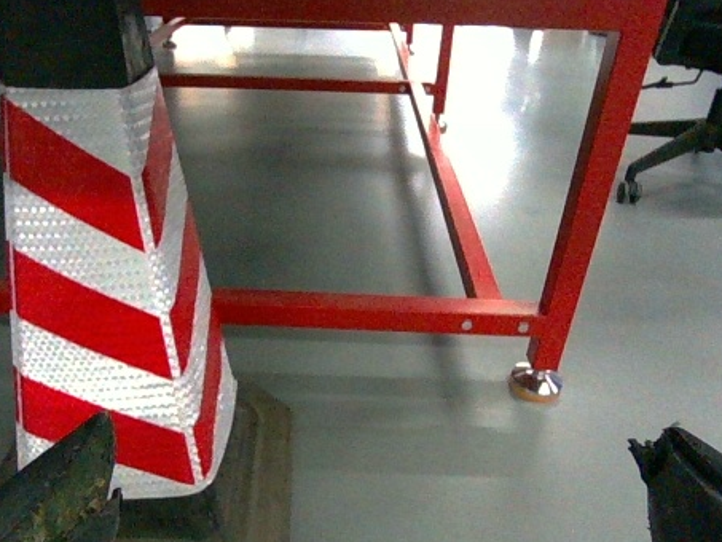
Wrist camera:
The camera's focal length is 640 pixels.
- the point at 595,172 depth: 80.6 centimeters
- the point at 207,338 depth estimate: 69.4 centimeters
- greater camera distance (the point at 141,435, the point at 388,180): the point at 388,180
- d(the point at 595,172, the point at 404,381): 41.5 centimeters
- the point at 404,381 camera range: 99.7 centimeters
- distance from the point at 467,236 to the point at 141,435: 68.1 centimeters
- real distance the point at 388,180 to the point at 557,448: 97.7 centimeters
